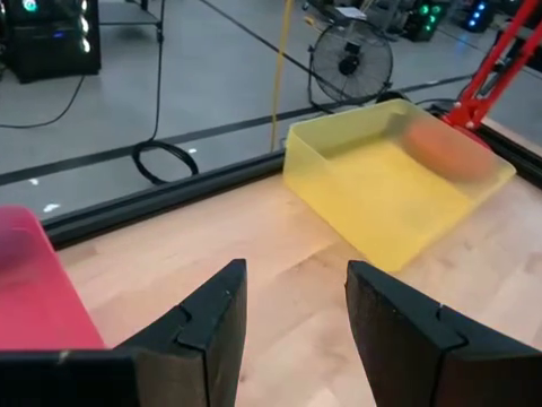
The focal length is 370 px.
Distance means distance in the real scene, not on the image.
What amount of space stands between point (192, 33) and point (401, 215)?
120.21 inches

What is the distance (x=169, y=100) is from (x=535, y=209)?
77.93 inches

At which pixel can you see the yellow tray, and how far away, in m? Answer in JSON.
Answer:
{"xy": [392, 180], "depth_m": 0.502}

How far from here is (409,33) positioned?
4.29 metres

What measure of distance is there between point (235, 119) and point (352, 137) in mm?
1727

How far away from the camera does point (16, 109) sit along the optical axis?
174.0 centimetres

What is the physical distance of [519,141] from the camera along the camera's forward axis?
0.71 metres

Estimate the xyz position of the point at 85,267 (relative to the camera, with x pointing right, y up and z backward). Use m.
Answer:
(-0.149, -0.051, -0.288)

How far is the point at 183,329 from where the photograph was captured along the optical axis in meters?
0.06

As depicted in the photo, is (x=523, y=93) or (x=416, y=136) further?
(x=523, y=93)

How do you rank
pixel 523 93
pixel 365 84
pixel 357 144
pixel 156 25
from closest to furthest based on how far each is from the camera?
pixel 357 144
pixel 365 84
pixel 156 25
pixel 523 93

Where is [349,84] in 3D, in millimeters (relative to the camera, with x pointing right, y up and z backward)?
(530, 808, -2501)

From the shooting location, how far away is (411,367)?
0.07 metres

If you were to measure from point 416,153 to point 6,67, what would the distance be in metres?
2.31

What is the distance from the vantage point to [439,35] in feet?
15.72

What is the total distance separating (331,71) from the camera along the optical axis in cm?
253.0

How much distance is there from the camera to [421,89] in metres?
3.15

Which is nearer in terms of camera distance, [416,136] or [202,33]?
[416,136]
